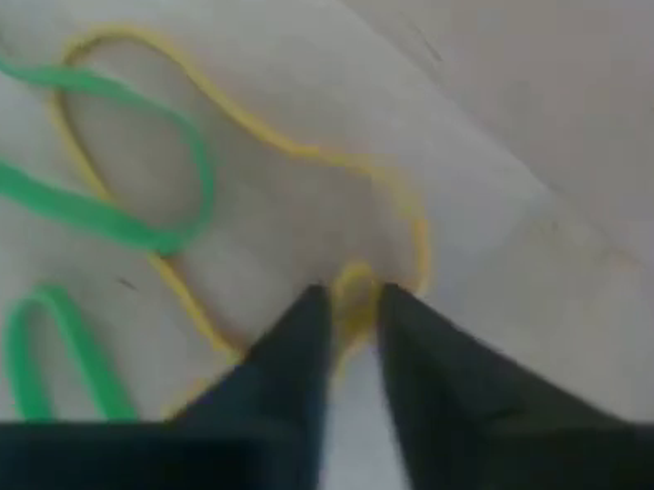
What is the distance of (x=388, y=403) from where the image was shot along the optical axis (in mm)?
98

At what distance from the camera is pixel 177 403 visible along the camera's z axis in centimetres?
9.2

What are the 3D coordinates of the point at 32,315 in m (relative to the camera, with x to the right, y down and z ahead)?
(-0.048, 0.012, 0.084)

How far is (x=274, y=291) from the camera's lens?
0.088 meters

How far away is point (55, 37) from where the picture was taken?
7.7 centimetres

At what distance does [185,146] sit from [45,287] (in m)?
0.032

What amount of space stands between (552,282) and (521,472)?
4.6cm

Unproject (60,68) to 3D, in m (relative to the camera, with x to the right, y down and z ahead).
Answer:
(-0.041, -0.027, 0.078)

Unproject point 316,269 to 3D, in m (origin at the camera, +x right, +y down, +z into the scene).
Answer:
(-0.002, 0.004, 0.087)

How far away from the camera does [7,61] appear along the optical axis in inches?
3.05

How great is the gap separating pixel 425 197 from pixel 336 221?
1.5cm

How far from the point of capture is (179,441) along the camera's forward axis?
0.034 m

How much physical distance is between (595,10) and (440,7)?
25 mm

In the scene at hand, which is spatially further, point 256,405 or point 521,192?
point 521,192

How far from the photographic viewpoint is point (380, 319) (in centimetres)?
9.7

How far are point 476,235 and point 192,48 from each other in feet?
0.183

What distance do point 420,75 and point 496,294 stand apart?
0.040 metres

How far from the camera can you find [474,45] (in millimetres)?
86

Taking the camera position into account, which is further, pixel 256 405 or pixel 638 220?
pixel 638 220

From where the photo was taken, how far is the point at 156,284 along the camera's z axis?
8.5 centimetres

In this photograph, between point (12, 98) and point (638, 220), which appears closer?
point (12, 98)
